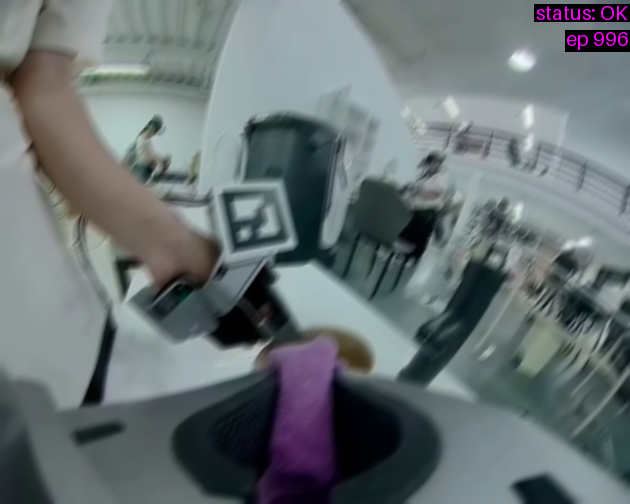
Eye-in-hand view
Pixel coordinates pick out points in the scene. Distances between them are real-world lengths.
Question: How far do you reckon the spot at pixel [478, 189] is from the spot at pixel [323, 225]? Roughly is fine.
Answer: 476 centimetres

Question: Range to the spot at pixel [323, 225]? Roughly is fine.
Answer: 129 centimetres

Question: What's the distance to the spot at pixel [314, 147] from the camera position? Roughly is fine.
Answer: 97 centimetres

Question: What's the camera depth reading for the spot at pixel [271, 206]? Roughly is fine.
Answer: 16 centimetres

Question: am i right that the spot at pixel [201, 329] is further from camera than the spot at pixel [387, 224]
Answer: nope

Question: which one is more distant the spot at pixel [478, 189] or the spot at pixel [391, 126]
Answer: the spot at pixel [478, 189]

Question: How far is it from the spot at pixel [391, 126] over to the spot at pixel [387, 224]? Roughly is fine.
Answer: 261 centimetres

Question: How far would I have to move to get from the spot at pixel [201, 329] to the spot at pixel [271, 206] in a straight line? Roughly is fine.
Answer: 12 centimetres

